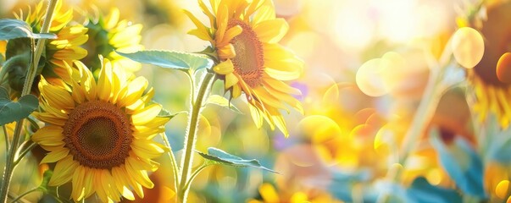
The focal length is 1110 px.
> Say the depth of the blurred sunflower near [113, 41]. In meters, please. Roughly is fine. Use a full sentence.
The blurred sunflower near [113, 41] is at a depth of 1.6 meters.
> How far does the brown seed disc near [98, 134] lie from the point of view of this shot, in meters? Roughly is fine. Use a full sentence.
Looking through the camera, the brown seed disc near [98, 134] is about 1.5 meters away.
> Which sits further from the lens, the surface at [463, 73] or the surface at [139, 161]? Use a full sentence.
Comparing how far the surface at [139, 161] and the surface at [463, 73] are from the camera, the farther is the surface at [463, 73].
> What distance is there between the blurred sunflower near [113, 41] and the sunflower leaf near [170, 59], in meters? Roughly is fine. Use a full sentence.
The straight-line distance between the blurred sunflower near [113, 41] and the sunflower leaf near [170, 59] is 0.3 meters.
> distance from the surface at [463, 73] to the surface at [60, 60], in meters? Roughly is fine. Use a full sentence.
Measured in 3D, the distance from the surface at [463, 73] to the surface at [60, 60] is 0.9 meters.
> Depth estimate for the sunflower leaf near [170, 59], please. In meters, please. Roughly is fine. Use a full sentence.
The distance between the camera and the sunflower leaf near [170, 59] comes out to 1.3 meters.
> What distance separates the surface at [60, 60] from the camera, in meters? Roughly is fine. Use a full sentence.
The camera is separated from the surface at [60, 60] by 1.5 meters.
> Distance from camera to the surface at [123, 96]: does it exceed 0.7 meters? Return a boolean.
True
